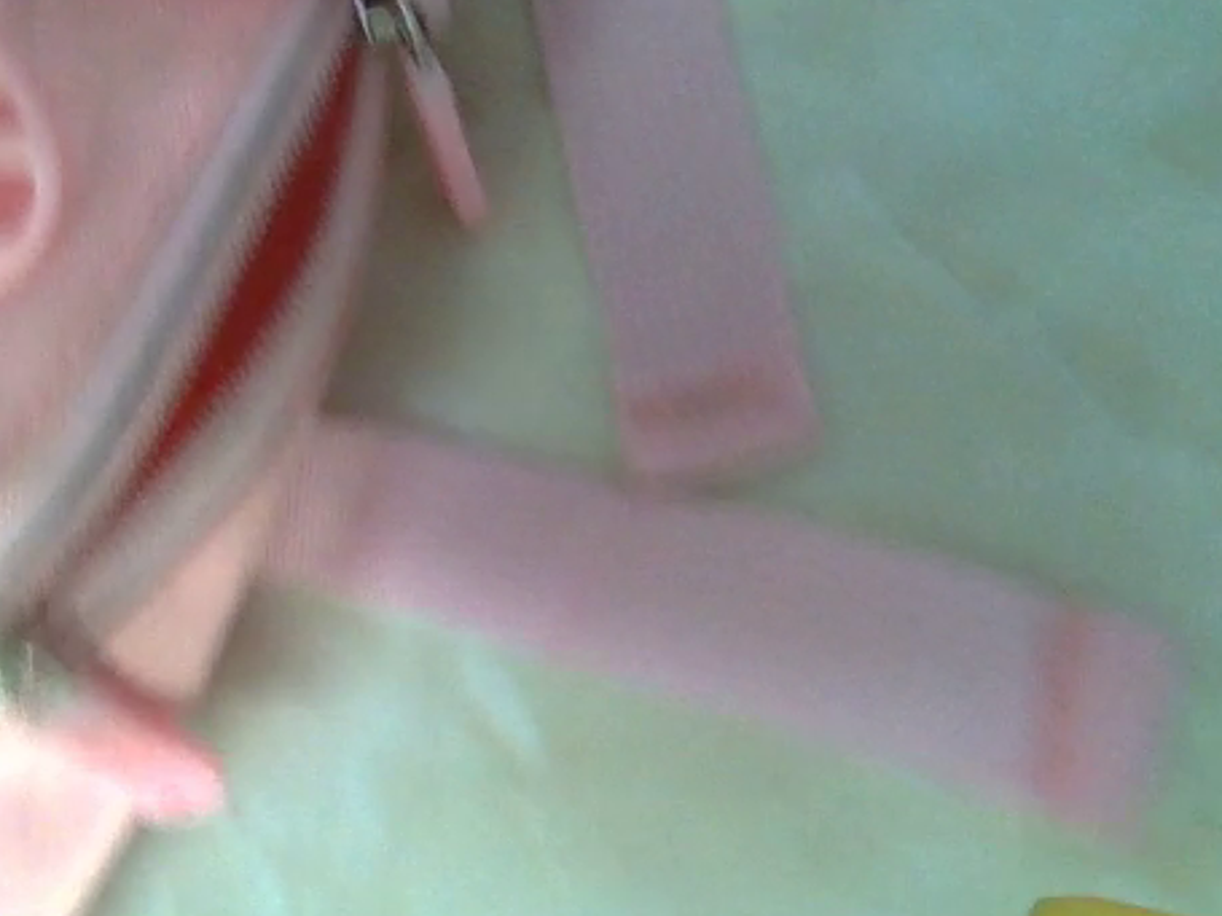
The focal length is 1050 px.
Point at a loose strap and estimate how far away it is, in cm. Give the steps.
Position in the image: (718, 608)
Edges: (300, 476), (1163, 738)
Apparent size = √((1163 - 300)² + (738 - 476)²) = 902 px
Actual size ≈ 12.1 cm
Distance from the camera = focal length · actual size / apparent size = 1050 · 12.1 / 902 = 14.1 cm
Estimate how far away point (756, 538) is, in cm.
14.0
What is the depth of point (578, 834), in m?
0.146
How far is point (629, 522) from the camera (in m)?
0.145
